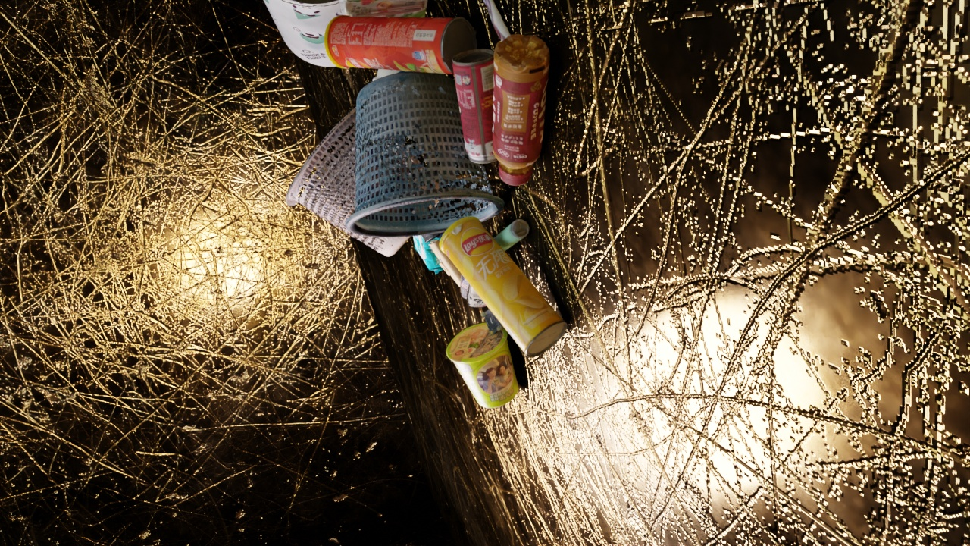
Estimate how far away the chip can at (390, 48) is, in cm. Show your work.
Opposite edges: (324, 43), (476, 46)
Actual size across the line of sight ≈ 20.1 cm
Apparent size = √((476 - 324)² + (46 - 43)²) = 152 px
Focal length ≈ 700 px
Depth = focal length · actual size / apparent size = 700 · 20.1 / 152 = 92.6 cm
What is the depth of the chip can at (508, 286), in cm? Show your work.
Opposite edges: (452, 224), (552, 345)
Actual size across the line of sight ≈ 21.8 cm
Apparent size = √((552 - 452)² + (345 - 224)²) = 157 px
Depth = focal length · actual size / apparent size = 700 · 21.8 / 157 = 97.2 cm
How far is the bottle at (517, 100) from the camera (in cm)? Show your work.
Opposite edges: (519, 34), (517, 185)
Actual size across the line of sight ≈ 16.7 cm
Apparent size = √((519 - 517)² + (185 - 34)²) = 151 px
Depth = focal length · actual size / apparent size = 700 · 16.7 / 151 = 77.4 cm
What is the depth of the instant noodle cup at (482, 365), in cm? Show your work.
Opposite edges: (466, 328), (512, 399)
Actual size across the line of sight ≈ 15.0 cm
Apparent size = √((512 - 466)² + (399 - 328)²) = 85 px
Depth = focal length · actual size / apparent size = 700 · 15.0 / 85 = 123.5 cm
